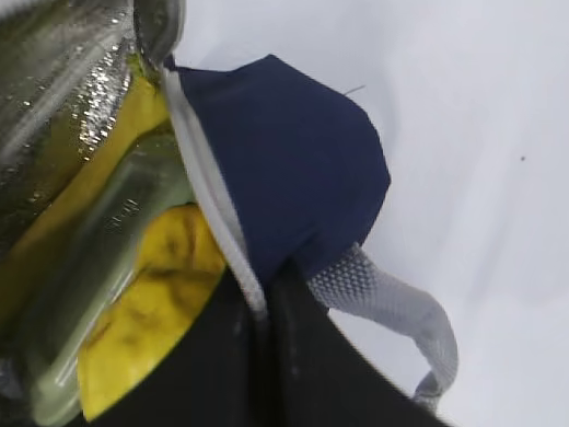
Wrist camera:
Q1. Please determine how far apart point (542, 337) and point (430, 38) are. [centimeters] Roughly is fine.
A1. Close to 25cm.

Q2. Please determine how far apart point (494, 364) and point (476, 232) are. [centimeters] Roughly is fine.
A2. Close to 10cm.

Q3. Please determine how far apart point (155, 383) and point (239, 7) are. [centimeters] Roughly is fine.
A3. Close to 38cm.

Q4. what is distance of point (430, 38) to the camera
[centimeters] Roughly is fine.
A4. About 43cm.

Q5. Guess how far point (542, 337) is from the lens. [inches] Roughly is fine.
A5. 17in.

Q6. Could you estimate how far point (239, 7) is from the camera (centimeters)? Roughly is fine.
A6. Point (239, 7) sits about 41cm away.

